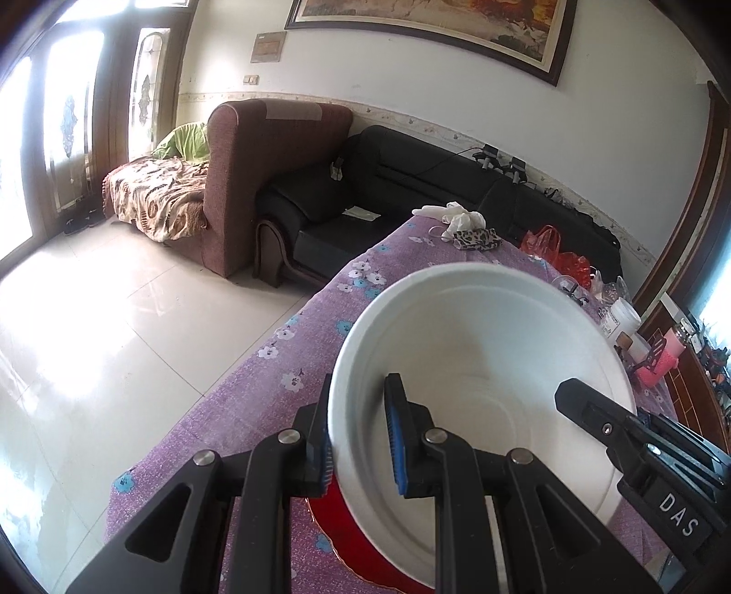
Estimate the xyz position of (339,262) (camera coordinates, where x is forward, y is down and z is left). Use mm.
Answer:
(1215, -200, 106)

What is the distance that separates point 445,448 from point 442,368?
79 millimetres

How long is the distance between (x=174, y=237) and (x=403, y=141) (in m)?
1.418

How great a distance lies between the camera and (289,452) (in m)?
0.072

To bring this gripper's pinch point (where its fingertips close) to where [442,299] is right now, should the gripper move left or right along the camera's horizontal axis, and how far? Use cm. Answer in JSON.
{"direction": "right", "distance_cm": 4.0}

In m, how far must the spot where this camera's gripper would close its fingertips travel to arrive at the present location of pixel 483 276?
0.082

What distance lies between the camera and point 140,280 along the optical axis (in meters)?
1.241

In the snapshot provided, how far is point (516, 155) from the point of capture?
1330 mm

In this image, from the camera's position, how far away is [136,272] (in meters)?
1.267

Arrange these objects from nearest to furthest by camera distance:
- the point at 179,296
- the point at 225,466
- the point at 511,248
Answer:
the point at 225,466, the point at 511,248, the point at 179,296

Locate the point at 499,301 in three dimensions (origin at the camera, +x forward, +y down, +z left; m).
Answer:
(0.142, -0.004, -0.075)

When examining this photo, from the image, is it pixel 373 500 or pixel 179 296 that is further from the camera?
pixel 179 296

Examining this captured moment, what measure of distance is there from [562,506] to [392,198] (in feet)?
5.152

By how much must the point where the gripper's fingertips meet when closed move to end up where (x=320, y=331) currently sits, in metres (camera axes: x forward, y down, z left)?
(0.168, -0.011, 0.046)

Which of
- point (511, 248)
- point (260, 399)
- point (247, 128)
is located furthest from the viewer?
point (247, 128)

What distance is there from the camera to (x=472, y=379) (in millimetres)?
150

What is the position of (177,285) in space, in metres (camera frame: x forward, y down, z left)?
(1.302, -0.130, 1.022)

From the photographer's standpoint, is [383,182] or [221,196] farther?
[383,182]

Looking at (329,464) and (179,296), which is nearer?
(329,464)

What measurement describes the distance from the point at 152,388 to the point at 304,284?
0.947 m

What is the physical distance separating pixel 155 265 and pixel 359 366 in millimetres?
1805

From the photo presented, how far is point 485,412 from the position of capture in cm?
14.5

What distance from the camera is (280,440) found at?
0.251 feet

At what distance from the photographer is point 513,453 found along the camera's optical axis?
66 mm

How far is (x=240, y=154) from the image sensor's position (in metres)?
0.967

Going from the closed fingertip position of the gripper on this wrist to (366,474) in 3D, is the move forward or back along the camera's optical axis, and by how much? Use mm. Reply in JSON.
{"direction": "back", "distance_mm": 54}

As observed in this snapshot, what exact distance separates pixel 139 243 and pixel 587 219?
9.631 feet
